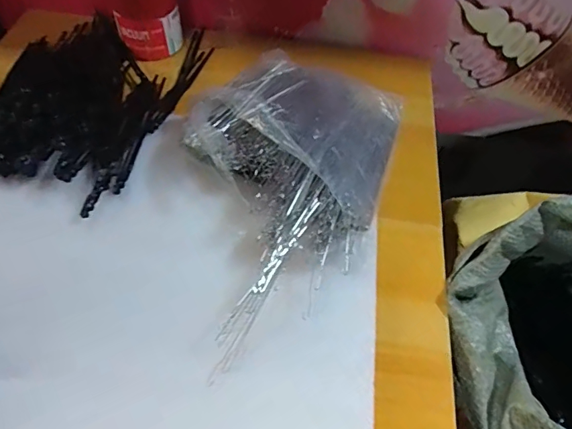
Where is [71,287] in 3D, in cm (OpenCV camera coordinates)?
(-22.4, 7.6, 46.5)

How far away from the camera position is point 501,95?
0.782 metres

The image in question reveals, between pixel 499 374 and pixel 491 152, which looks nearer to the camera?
pixel 499 374

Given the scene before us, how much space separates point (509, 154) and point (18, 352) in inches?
37.12

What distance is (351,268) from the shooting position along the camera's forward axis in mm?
447

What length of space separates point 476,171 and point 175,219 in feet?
2.428

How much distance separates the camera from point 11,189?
1.824 ft

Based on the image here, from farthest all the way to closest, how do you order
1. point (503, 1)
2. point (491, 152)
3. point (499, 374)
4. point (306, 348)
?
point (491, 152)
point (503, 1)
point (499, 374)
point (306, 348)

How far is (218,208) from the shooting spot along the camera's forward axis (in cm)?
50.8

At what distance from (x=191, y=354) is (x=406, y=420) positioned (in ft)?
0.641

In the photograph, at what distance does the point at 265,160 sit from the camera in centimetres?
49.0

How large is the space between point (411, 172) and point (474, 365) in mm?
232

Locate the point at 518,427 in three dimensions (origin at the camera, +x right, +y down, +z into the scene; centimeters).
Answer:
(21.4, 19.7, 41.1)

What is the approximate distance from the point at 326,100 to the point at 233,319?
1.011 ft

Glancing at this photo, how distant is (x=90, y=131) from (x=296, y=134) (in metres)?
0.255

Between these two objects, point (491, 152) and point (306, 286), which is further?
point (491, 152)

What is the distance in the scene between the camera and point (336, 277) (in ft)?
1.435

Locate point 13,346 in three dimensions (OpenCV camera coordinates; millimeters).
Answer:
(-256, 124, 419)

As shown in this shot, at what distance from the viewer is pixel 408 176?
0.542 metres

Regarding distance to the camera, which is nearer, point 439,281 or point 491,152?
point 439,281

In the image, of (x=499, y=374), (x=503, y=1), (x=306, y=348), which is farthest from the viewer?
(x=503, y=1)

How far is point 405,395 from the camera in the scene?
1.299 ft

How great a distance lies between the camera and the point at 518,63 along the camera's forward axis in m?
0.718
